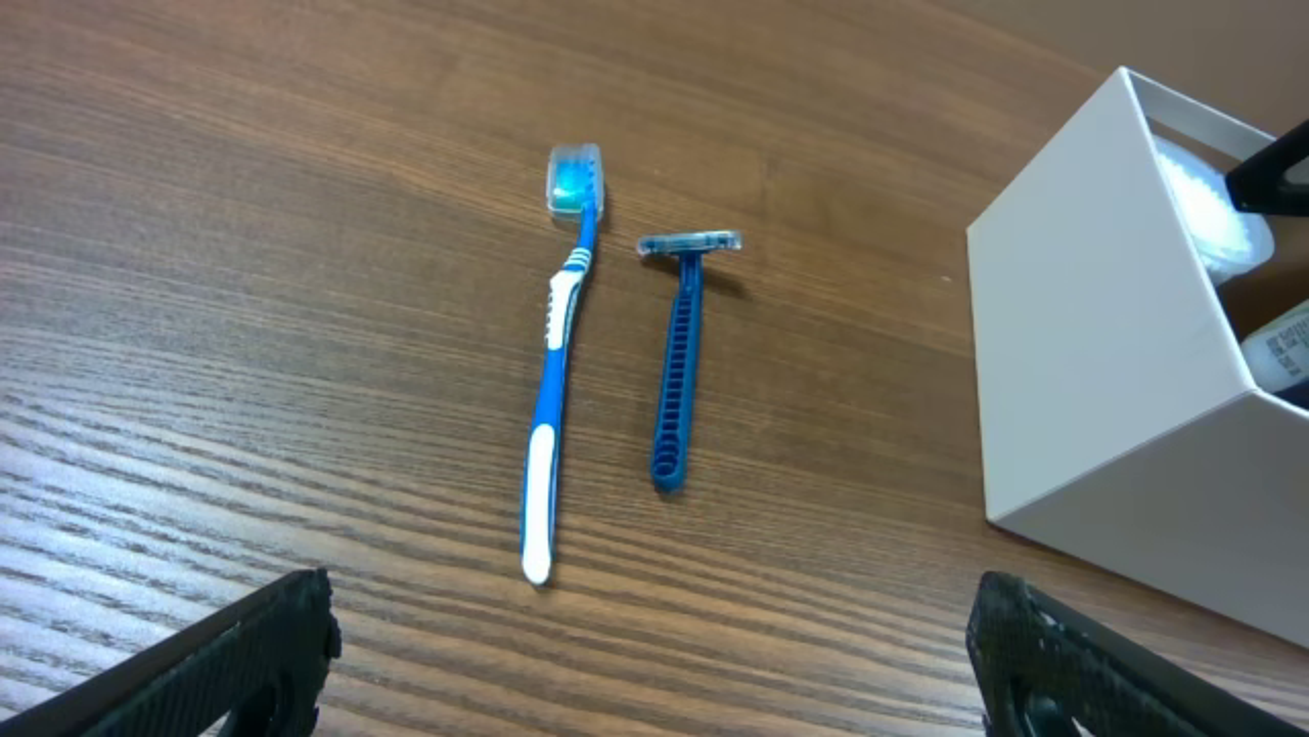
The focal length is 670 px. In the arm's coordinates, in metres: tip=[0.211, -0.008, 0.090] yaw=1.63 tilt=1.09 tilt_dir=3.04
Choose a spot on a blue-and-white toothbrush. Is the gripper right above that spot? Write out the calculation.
Blue-and-white toothbrush: at (575, 181)
Going straight down, the gripper lands at: (537, 709)
Offset right in the picture ≈ -0.007 m (measured in the arm's xy plane; from this camera angle, the point appears right of the landing spot)
Offset up in the picture ≈ 0.200 m
Picture right, in the arm's axes = (cos(yaw), sin(yaw)) = (cos(1.63), sin(1.63)) = (-0.059, 0.998)
Picture up, in the arm's axes = (-sin(yaw), cos(yaw)) = (-0.998, -0.059)
Move = offset right × picture right + offset up × picture up = -0.007 × (-0.059, 0.998) + 0.200 × (-0.998, -0.059) = (-0.199, -0.019) m
Target = tip + move = (0.211, -0.008) + (-0.199, -0.019) = (0.012, -0.027) m
Length of the move = √((-0.199)² + (-0.019)²) = 0.200 m
Lined up (within 0.02 m)? 0.200 ≥ 0.02, so no
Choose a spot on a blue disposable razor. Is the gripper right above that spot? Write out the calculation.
Blue disposable razor: at (688, 246)
Going straight down, the gripper lands at: (537, 709)
Offset right in the picture ≈ 0.041 m
Offset up in the picture ≈ 0.173 m
Picture right, in the arm's axes = (cos(yaw), sin(yaw)) = (cos(1.63), sin(1.63)) = (-0.059, 0.998)
Picture up, in the arm's axes = (-sin(yaw), cos(yaw)) = (-0.998, -0.059)
Move = offset right × picture right + offset up × picture up = 0.041 × (-0.059, 0.998) + 0.173 × (-0.998, -0.059) = (-0.175, 0.031) m
Target = tip + move = (0.211, -0.008) + (-0.175, 0.031) = (0.036, 0.023) m
Length of the move = √((-0.175)² + 0.031²) = 0.178 m
Lined up (within 0.02 m)? 0.178 ≥ 0.02, so no
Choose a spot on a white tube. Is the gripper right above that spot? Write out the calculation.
White tube: at (1275, 349)
Going straight down, the gripper lands at: (537, 709)
Offset right in the picture ≈ 0.329 m
Offset up in the picture ≈ 0.164 m
Picture right, in the arm's axes = (cos(yaw), sin(yaw)) = (cos(1.63), sin(1.63)) = (-0.059, 0.998)
Picture up, in the arm's axes = (-sin(yaw), cos(yaw)) = (-0.998, -0.059)
Move = offset right × picture right + offset up × picture up = 0.329 × (-0.059, 0.998) + 0.164 × (-0.998, -0.059) = (-0.183, 0.319) m
Target = tip + move = (0.211, -0.008) + (-0.183, 0.319) = (0.028, 0.311) m
Length of the move = √((-0.183)² + 0.319²) = 0.368 m
Lined up (within 0.02 m)? 0.368 ≥ 0.02, so no
